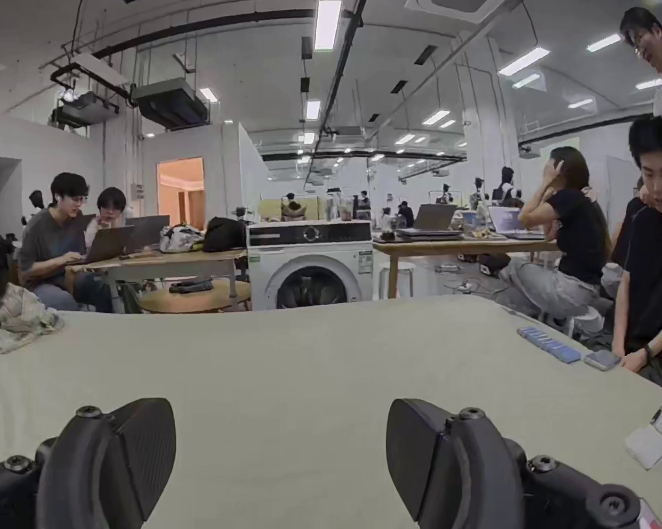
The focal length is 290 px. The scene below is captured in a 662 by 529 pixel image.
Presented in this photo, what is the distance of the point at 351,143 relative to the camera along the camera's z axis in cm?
767.9

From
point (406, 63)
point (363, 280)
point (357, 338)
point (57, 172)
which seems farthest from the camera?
point (406, 63)

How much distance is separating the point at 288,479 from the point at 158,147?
6.784 metres

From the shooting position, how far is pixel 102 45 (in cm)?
291.8

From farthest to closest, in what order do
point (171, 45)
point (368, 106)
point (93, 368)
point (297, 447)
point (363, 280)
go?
point (368, 106)
point (171, 45)
point (363, 280)
point (93, 368)
point (297, 447)

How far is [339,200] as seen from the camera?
146.6 cm

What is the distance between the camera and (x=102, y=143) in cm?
439.2

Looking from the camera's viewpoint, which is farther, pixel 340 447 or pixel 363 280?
pixel 363 280

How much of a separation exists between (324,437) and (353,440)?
1.63 inches

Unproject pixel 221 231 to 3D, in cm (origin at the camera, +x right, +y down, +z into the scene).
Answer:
(-51.8, -16.1, 131.0)

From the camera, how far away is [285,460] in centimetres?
31.3

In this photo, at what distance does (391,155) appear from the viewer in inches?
291.21

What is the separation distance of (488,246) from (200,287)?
177.6cm

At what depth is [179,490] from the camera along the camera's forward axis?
23.7cm

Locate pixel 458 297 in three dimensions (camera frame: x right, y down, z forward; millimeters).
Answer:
(492, 123, 1055)

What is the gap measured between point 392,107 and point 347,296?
311.06 inches

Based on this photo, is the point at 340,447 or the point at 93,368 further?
the point at 93,368

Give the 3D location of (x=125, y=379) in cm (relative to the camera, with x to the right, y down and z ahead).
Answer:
(-40.7, 23.6, 45.4)

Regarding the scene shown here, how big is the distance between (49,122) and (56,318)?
5.792m

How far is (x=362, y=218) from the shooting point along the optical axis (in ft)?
4.882

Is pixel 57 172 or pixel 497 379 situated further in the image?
pixel 57 172

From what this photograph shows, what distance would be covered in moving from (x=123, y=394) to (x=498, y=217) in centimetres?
204.0

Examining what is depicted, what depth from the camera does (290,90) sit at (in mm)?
6522
